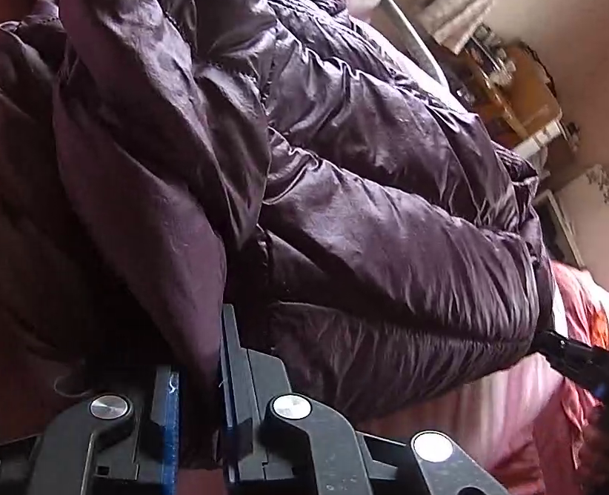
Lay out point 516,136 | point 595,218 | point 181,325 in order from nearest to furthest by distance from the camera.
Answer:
point 181,325 → point 516,136 → point 595,218

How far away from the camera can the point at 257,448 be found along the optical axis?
7.6 centimetres

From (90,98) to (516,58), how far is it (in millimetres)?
2627

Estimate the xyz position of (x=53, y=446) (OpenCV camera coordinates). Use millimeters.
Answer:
(-39, 34, 62)

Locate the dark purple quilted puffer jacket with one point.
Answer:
(273,127)

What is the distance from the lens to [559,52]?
2415 millimetres

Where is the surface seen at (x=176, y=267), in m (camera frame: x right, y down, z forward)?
(-0.029, 0.005, 0.101)

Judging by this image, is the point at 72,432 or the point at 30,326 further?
the point at 30,326

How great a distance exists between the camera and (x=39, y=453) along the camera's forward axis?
0.196 ft

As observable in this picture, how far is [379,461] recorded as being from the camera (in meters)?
0.08

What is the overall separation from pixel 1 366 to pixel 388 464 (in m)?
0.11

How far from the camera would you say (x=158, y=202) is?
102 mm

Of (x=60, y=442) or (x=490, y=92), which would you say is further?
(x=490, y=92)

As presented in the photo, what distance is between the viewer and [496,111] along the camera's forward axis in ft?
6.13

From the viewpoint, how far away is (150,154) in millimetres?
106

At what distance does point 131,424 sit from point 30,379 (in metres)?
0.07

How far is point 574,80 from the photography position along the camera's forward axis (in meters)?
2.73

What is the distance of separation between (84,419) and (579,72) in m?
3.54
